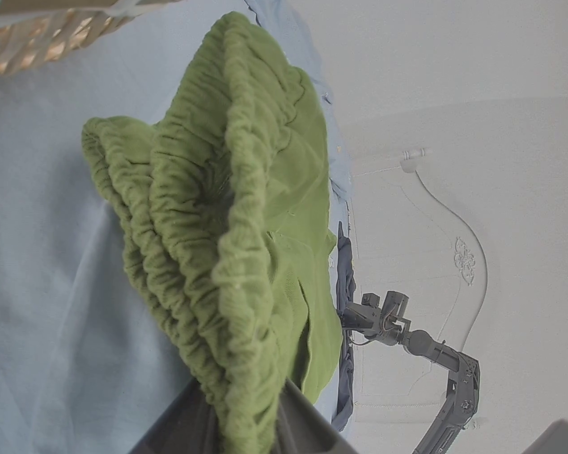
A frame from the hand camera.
**Does the camera see the point at (x=425, y=170) at a greater distance than the point at (x=349, y=376)? Write 1 for yes and 0 for no.**
1

**At what distance from the camera does the point at (x=405, y=209) appear?**
1.21 metres

**I need to know: is the point at (x=383, y=405) nearer the camera than the point at (x=332, y=70) is? Write 1 for yes and 0 for no.**
1

**please estimate depth for the point at (x=406, y=191)**
1.26 metres

**Along the viewing direction, how far away is the point at (x=362, y=233)?**
1.25 metres

**What is the true 3D distance from the point at (x=425, y=170) to the point at (x=406, y=191)?**
0.20 metres

